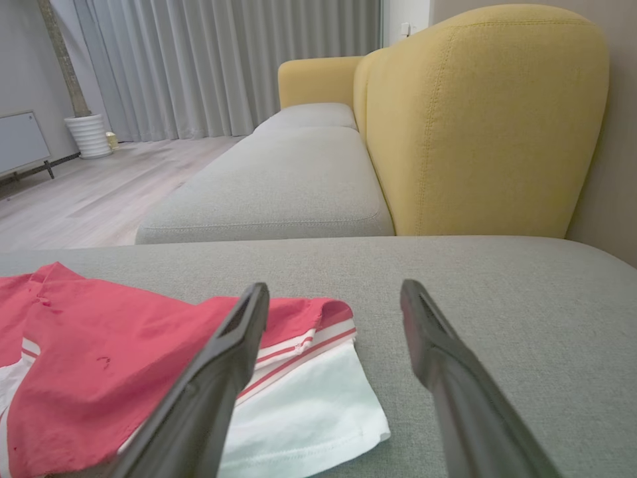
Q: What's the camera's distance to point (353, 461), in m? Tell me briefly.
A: The camera is separated from point (353, 461) by 0.200 metres.
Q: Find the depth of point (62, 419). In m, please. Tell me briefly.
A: The camera sees point (62, 419) at a depth of 0.208 metres.
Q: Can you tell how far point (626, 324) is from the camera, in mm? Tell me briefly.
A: Looking through the camera, point (626, 324) is about 290 millimetres away.
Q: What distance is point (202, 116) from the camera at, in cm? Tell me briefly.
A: Seen from the camera, point (202, 116) lies at a depth of 380.0 centimetres.
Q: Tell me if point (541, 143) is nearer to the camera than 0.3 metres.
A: nope
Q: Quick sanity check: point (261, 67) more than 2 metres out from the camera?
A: yep
